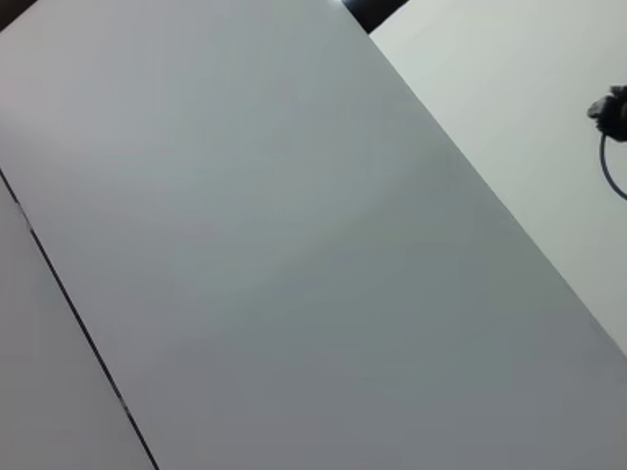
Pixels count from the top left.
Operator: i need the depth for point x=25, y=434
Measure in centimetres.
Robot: 82.5
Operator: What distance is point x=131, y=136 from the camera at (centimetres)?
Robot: 102.3
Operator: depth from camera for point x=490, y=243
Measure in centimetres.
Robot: 89.5
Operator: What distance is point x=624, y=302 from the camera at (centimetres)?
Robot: 237.3
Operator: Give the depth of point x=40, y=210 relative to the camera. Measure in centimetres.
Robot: 103.8
